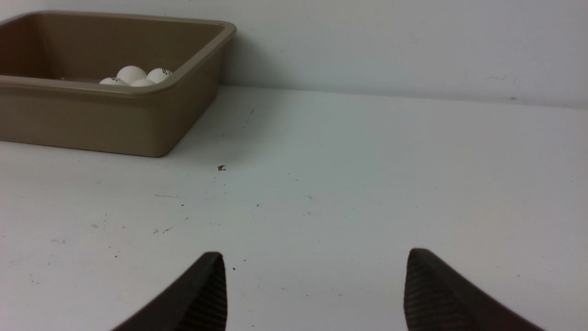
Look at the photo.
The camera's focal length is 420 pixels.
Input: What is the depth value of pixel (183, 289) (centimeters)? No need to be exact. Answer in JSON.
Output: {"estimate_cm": 9}
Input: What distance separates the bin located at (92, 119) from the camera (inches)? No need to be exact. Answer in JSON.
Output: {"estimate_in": 16}
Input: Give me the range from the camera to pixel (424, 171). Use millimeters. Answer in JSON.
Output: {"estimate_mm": 428}
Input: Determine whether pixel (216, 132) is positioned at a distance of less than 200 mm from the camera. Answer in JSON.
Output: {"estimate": false}
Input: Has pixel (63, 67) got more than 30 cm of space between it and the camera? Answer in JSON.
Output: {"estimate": true}
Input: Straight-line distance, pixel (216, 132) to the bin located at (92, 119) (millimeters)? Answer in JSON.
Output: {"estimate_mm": 133}
